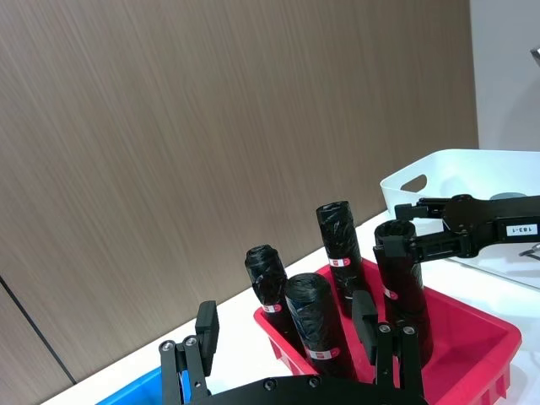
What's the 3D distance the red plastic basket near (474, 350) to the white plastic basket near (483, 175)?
I'd say 0.380 m.
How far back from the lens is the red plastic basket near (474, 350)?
About 0.350 m.
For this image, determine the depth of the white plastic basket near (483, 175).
Roughly 0.615 m.
